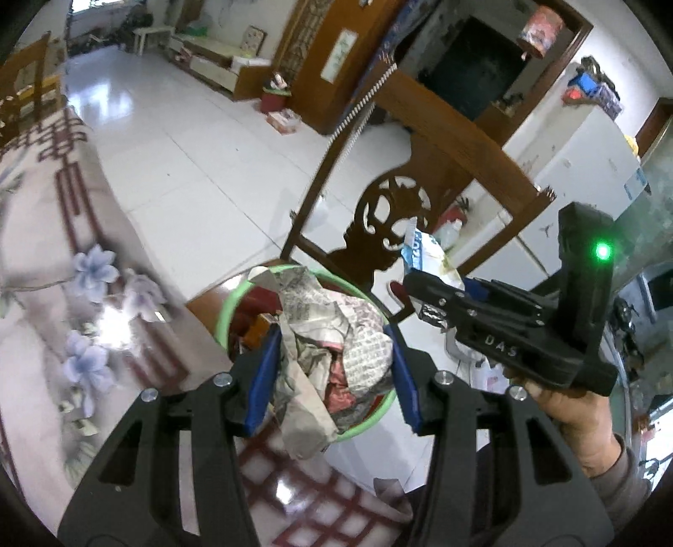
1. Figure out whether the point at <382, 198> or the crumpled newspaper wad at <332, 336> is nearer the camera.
the crumpled newspaper wad at <332, 336>
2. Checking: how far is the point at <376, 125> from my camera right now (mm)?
approx. 2787 millimeters
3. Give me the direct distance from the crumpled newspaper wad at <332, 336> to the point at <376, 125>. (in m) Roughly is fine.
approx. 3.22 meters
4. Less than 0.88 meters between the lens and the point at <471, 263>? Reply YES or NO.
YES
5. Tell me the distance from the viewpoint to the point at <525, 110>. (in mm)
approx. 1156 millimeters
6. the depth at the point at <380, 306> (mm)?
approx. 634 millimeters
